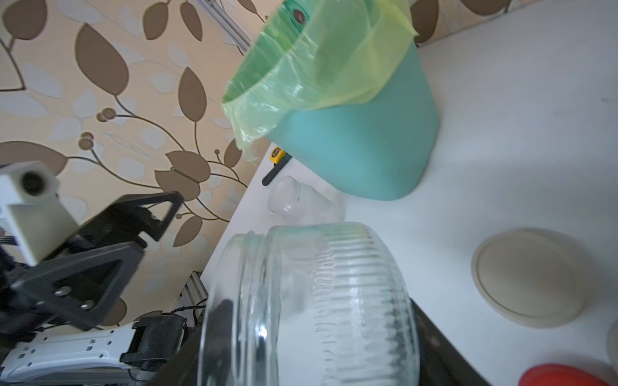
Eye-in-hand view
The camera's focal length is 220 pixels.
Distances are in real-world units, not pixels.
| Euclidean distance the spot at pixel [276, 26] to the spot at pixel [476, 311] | 17.7 inches |
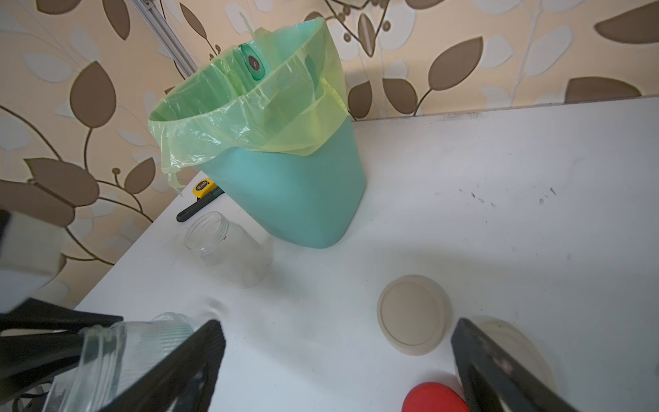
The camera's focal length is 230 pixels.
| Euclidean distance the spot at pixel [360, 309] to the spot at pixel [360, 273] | 2.0 inches |
